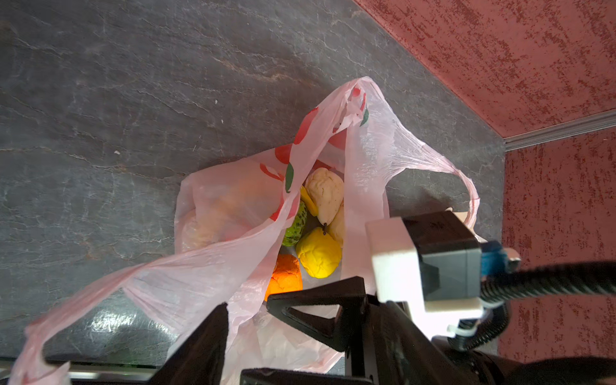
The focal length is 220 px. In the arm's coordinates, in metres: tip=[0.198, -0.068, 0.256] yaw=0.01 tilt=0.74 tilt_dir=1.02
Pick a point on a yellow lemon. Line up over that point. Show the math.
Yellow lemon: pixel (320, 252)
Where the gripper would land: (227, 251)
Gap right in the image ≈ 0.127 m
Gap up in the image ≈ -0.002 m
Image right, in the arm's axes = (cos(yaw), sin(yaw)) = (cos(0.01), sin(0.01)) = (1.000, 0.010)
Image up, in the arm's axes = (-sin(yaw), cos(yaw)) = (-0.010, 1.000)
Move = gap right * image right + gap up * image up = 0.127 * (1.000, 0.010) + (-0.002) * (-0.010, 1.000) = (0.127, -0.001) m
Target = tip + move = (0.198, -0.068) + (0.127, -0.001) = (0.325, -0.069) m
Length of the move = sqrt(0.127^2 + (-0.001)^2) = 0.127 m
Lined up already (within 0.02 m)? 0.127 >= 0.02, so no
